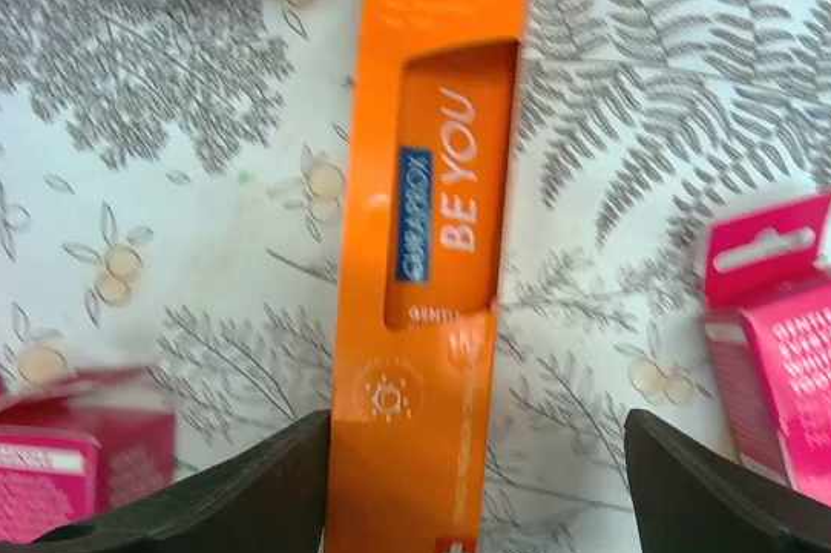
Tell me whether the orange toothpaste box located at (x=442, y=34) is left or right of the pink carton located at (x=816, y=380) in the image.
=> left
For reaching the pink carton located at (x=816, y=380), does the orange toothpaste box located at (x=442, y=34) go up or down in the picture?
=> down
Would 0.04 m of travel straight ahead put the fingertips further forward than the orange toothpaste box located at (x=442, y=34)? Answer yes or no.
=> no
